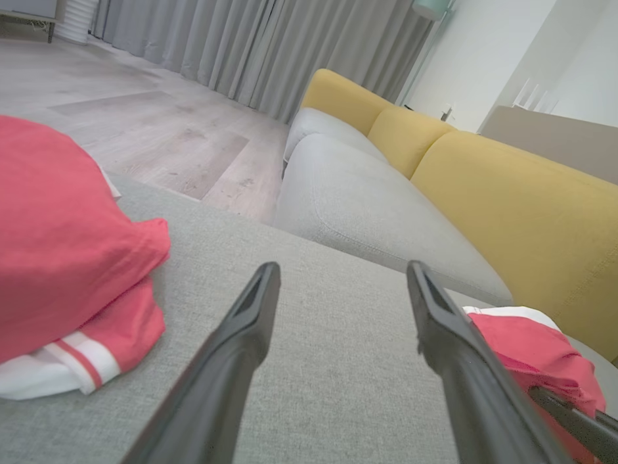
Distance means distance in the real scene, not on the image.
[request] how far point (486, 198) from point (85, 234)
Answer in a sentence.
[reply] The segment joining point (486, 198) and point (85, 234) has a length of 112 centimetres.
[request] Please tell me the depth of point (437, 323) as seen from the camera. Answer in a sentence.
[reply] Measured from the camera, point (437, 323) is 8 centimetres away.
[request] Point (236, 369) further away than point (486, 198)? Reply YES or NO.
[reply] NO
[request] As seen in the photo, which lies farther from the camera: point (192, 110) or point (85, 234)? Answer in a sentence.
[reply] Of point (192, 110) and point (85, 234), the camera is farther from point (192, 110).
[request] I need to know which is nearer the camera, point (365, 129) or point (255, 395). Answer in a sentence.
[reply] Point (365, 129) and point (255, 395) differ in depth, and the closer of them is point (255, 395).
